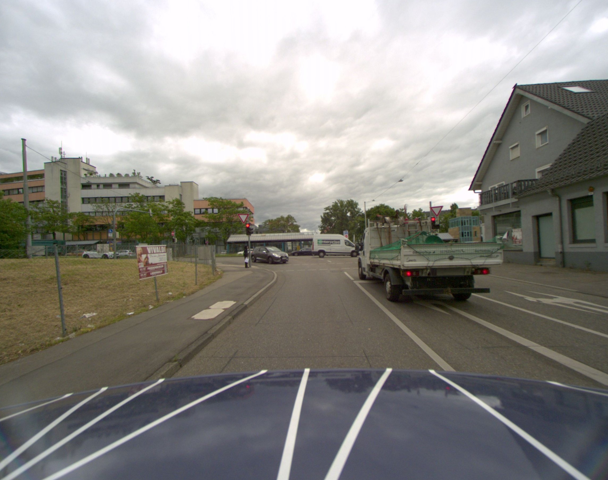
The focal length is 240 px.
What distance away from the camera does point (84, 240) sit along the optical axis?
5345cm

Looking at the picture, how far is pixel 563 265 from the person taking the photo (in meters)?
10.3

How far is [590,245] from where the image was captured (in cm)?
941

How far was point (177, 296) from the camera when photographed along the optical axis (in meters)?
7.84

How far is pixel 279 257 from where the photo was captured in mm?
19996

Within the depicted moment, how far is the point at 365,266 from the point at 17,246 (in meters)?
29.1

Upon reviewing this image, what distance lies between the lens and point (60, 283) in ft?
25.3

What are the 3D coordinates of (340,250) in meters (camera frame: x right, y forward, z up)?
(4.14, 27.56, -1.21)

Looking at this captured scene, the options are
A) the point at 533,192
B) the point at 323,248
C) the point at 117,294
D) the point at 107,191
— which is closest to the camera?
the point at 117,294

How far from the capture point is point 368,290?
893 centimetres

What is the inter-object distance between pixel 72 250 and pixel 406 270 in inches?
1167

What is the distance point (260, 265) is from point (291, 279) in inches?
323

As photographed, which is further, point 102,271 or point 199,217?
point 199,217

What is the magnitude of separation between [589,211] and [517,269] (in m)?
3.59

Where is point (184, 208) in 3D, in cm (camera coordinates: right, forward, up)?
(-2699, 5538, 711)

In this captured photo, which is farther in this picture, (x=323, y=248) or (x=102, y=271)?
(x=323, y=248)

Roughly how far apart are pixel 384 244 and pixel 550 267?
30.3ft

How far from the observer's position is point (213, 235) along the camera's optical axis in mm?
55935

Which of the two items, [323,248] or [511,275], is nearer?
[511,275]

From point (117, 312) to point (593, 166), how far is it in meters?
17.6

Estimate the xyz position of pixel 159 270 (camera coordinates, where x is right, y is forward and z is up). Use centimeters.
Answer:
(-405, 684, -88)

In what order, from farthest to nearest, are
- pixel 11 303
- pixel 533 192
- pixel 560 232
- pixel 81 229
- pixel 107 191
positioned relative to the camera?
pixel 107 191 > pixel 81 229 > pixel 533 192 > pixel 560 232 > pixel 11 303

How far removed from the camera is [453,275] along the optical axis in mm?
5025
